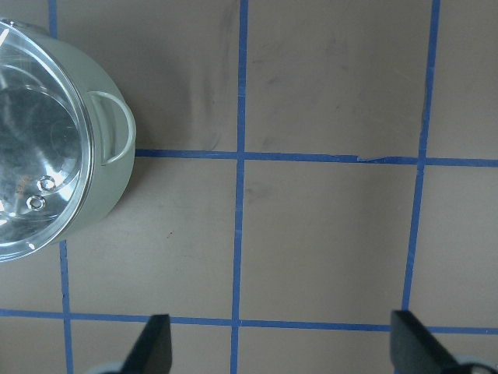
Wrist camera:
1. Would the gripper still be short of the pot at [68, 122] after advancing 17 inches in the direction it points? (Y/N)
N
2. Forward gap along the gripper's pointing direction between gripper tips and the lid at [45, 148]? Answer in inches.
11 inches
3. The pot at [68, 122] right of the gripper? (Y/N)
N
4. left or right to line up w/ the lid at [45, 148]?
Left
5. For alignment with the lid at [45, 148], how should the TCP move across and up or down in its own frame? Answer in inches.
10 inches left and 3 inches up
